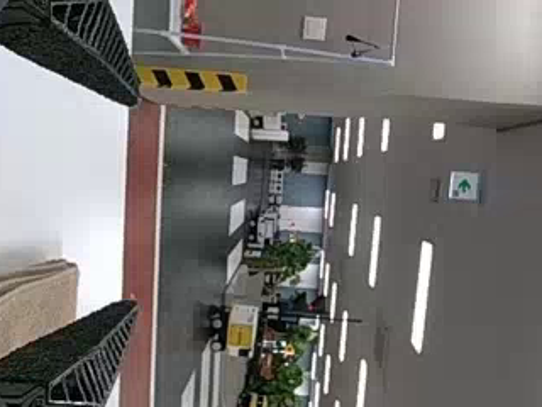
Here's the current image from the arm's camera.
Along the camera's viewing axis, the point at <48, 216> is 0.46 m out.
The point at <143, 219> lies at roughly 2.93 m from the camera.
Along the camera's viewing axis, the point at <243, 119> is 7.72 m out.
The straight-line distance between the point at <143, 219> and the point at <243, 119> is 5.17 m.
The camera sees the point at <332, 65> at a depth of 2.04 m.
The point at <148, 36> appears at a camera distance of 2.04 m.
The depth at the point at <417, 63> is 2.01 m.
